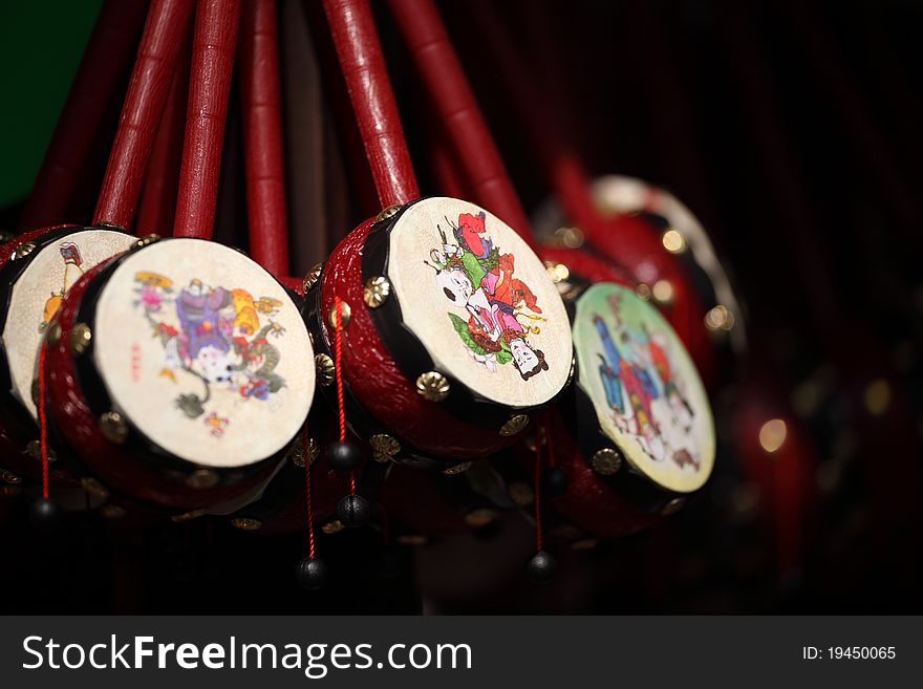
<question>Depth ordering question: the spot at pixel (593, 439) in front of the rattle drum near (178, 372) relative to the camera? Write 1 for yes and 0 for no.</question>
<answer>0</answer>
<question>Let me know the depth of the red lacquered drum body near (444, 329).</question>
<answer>48 cm</answer>
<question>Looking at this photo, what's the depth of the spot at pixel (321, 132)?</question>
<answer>61 cm</answer>
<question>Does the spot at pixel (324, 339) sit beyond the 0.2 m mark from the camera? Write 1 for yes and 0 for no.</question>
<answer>1</answer>
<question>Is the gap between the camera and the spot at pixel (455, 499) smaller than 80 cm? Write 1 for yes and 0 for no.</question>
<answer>1</answer>
